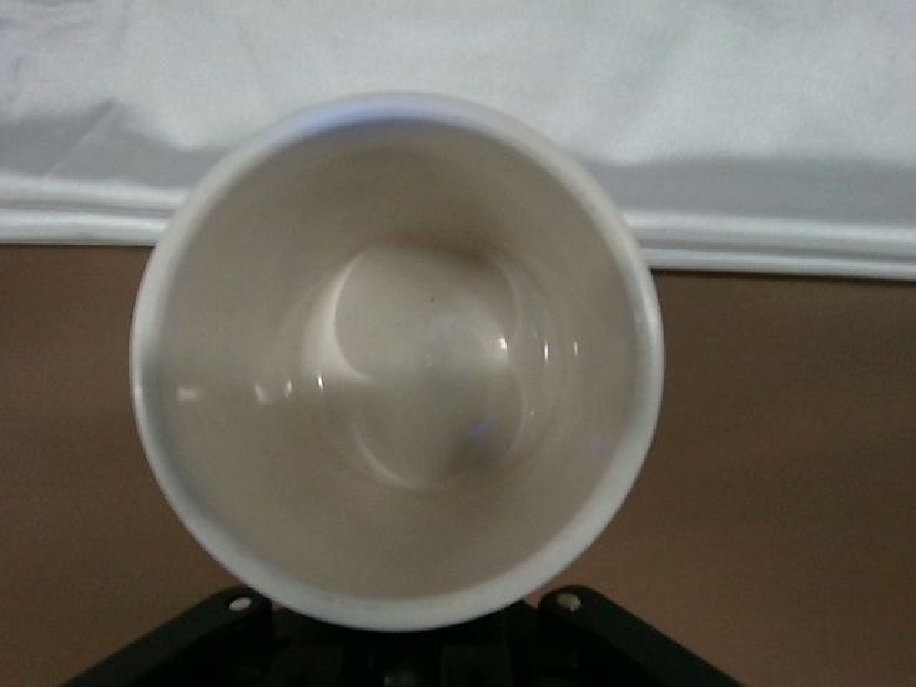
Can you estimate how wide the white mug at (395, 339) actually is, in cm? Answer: My estimate is 9.5 cm.
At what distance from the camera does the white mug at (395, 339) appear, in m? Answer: Roughly 0.172 m.
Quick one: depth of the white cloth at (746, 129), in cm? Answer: The camera is 22.4 cm from the white cloth at (746, 129).
